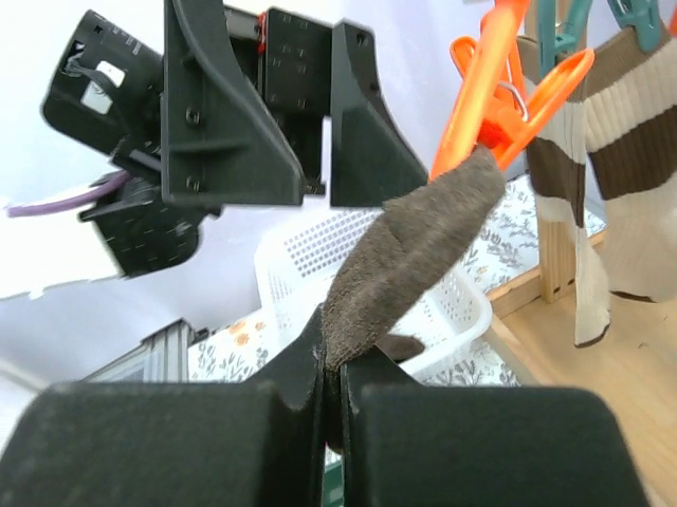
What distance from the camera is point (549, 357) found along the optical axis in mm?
502

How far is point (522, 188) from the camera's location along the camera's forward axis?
731 millimetres

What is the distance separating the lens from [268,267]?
68.2 centimetres

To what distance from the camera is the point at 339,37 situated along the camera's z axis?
0.218 meters

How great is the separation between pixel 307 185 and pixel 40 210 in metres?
0.178

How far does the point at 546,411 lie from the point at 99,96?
0.273m

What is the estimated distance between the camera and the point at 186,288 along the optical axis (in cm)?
76.3

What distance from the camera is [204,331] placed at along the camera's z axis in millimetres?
820

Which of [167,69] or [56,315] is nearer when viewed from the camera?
[167,69]

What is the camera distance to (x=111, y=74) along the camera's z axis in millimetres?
229

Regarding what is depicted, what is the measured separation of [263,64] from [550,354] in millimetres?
470

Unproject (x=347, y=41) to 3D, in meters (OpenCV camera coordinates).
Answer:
(0.004, -0.113, 0.216)

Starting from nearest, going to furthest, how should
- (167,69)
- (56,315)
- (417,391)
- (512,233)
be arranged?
(417,391)
(167,69)
(512,233)
(56,315)

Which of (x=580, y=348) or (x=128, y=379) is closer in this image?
(x=580, y=348)

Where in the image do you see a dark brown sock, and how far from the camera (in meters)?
[418,247], 0.094 meters

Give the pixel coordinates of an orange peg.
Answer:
[497,95]

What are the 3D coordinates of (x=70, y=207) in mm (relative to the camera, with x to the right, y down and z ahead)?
(-177, -33, 271)

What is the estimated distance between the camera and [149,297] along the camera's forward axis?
0.752m

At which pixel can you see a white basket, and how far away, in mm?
[465,306], 517 mm

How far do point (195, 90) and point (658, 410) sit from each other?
1.695ft
